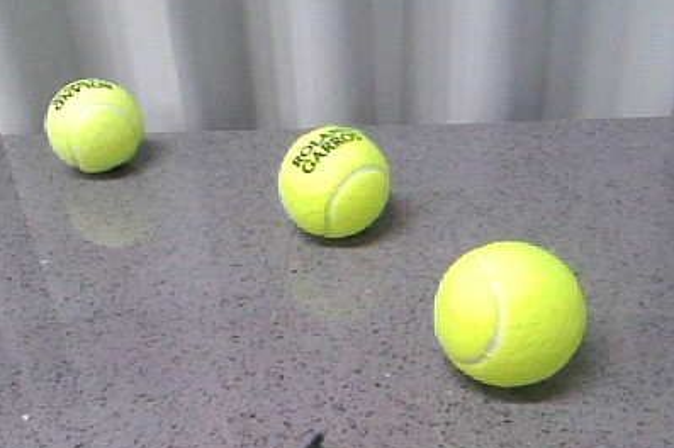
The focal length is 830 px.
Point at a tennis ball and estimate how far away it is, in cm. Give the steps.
Pixel: (510, 309)
Opposite edges: (435, 313), (586, 313)
Size in the image = 586 - 435 = 151 px
Real size ≈ 6.5 cm
Depth = focal length · real size / size in the image = 830 · 6.5 / 151 = 35.7 cm
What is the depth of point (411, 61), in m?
0.65
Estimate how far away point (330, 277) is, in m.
0.48
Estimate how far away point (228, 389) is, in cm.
40.7
